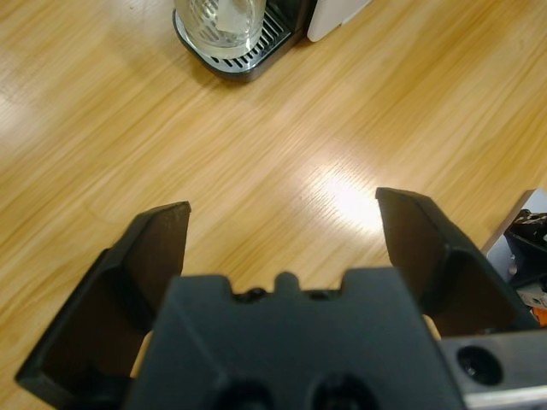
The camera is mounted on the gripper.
(1) Which is further off, pixel (186, 348) or pixel (35, 293)? Tell me briefly.
Solution: That's pixel (35, 293).
(2) depth from camera for pixel (5, 233)
[millimeters] No need to be exact. Tell me briefly.
Solution: Its depth is about 199 millimetres.
(3) hey which is further back, pixel (61, 59) or pixel (344, 32)
Tell me briefly.
Solution: Pixel (344, 32) is deeper.
(4) please estimate depth for pixel (294, 164)
[millimeters] No need to be exact. Tell me briefly.
Solution: I'd say 237 millimetres.
(5) What's the camera depth reading for pixel (400, 149)? [millimeters] No need to be exact. Tell me briefly.
Solution: It's about 252 millimetres away.
(6) If you measured straight from pixel (294, 164) to pixel (344, 32) with a ruler, what would you get? [millimeters] No need to be exact. Tell me briefly.
Solution: It's about 142 millimetres.
(7) How far does pixel (5, 233) sit from pixel (186, 348)? [millimeters] No need to be exact. Tell me briefly.
Solution: My estimate is 256 millimetres.
